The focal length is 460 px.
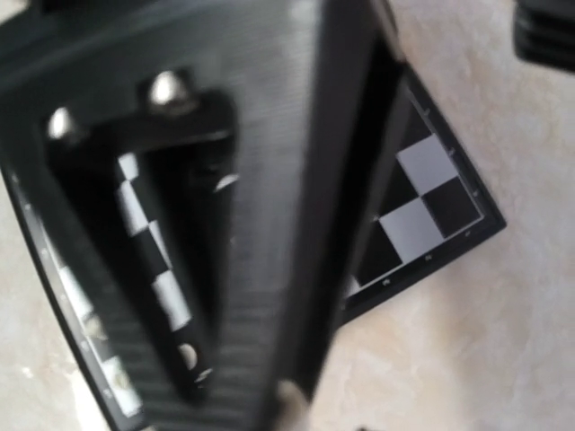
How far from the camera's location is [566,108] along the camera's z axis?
0.325 m

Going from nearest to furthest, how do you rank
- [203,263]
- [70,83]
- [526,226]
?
[70,83] → [203,263] → [526,226]

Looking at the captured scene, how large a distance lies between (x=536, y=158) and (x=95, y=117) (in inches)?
13.11

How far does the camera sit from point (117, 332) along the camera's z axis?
73 millimetres

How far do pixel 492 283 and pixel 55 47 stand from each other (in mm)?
301

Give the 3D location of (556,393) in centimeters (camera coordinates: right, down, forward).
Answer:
(19.1, 12.4, 28.0)

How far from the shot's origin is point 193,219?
0.107m

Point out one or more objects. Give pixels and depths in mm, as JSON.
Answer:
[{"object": "board", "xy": [422, 206], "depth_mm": 285}]

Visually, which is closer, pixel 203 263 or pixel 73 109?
pixel 73 109

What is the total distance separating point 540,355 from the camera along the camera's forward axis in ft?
0.936

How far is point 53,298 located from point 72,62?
0.244 metres

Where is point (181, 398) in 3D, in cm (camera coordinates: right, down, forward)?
(-1.7, 3.0, 7.1)

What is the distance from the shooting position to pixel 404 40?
328 millimetres

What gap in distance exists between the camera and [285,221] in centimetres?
5.7

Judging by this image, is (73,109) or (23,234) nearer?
(73,109)

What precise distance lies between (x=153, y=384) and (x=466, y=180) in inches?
10.48

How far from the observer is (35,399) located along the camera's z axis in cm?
26.5

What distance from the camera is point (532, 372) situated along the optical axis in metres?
0.283
